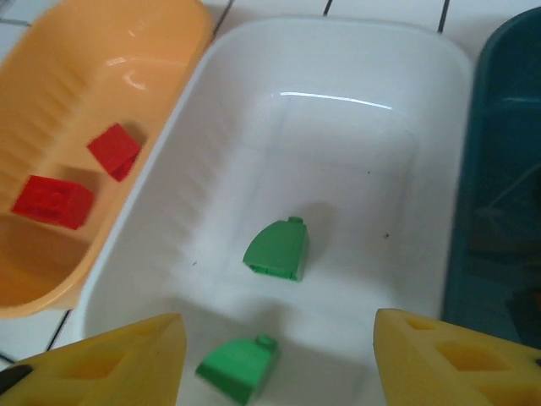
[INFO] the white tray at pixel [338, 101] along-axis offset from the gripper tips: 19cm
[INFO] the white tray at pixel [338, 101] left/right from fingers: 5cm to the right
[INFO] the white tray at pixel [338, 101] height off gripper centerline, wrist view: 3cm up
